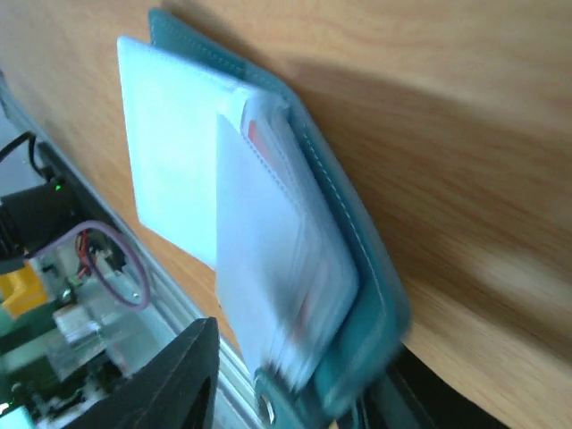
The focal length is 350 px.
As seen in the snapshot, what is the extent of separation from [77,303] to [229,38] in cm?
85.5

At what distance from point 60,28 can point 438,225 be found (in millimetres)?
277

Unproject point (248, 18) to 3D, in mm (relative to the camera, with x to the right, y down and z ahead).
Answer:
(-11, -62, 112)

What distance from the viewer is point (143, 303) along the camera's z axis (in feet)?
1.065

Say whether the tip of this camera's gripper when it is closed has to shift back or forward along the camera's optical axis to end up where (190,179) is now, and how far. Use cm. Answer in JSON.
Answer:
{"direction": "forward", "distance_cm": 3.3}

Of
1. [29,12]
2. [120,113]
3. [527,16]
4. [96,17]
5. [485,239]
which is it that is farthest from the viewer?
[29,12]

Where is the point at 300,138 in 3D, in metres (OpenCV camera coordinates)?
(0.005, -0.020, 0.098)

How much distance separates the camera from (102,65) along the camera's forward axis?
0.213 metres

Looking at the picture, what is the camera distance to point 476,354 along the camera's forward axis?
9.9cm

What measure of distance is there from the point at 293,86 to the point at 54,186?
349mm

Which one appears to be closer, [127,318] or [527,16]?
[527,16]

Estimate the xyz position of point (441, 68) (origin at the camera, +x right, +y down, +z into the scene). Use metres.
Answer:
(0.035, -0.032, 0.077)

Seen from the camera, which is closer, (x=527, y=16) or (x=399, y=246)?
(x=527, y=16)

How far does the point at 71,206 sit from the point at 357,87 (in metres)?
0.362

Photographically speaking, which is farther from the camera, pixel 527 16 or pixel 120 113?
pixel 120 113

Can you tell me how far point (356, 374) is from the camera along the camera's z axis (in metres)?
0.074

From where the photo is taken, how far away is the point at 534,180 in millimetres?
72

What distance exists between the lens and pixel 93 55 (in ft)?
0.712

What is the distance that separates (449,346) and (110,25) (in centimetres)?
21.4

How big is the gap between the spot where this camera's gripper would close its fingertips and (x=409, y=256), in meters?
0.042

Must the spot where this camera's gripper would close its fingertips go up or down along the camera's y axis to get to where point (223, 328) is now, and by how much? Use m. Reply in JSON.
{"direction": "down", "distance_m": 0.043}

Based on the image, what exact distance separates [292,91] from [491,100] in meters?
0.056

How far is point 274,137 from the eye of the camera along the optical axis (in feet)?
0.287

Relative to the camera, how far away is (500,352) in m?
0.093

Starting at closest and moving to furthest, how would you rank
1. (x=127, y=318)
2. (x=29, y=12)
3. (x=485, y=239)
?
(x=485, y=239) < (x=29, y=12) < (x=127, y=318)

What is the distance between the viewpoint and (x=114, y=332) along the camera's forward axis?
1.973 ft

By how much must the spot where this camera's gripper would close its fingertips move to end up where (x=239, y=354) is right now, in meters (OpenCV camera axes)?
(-0.030, 0.059, 0.134)
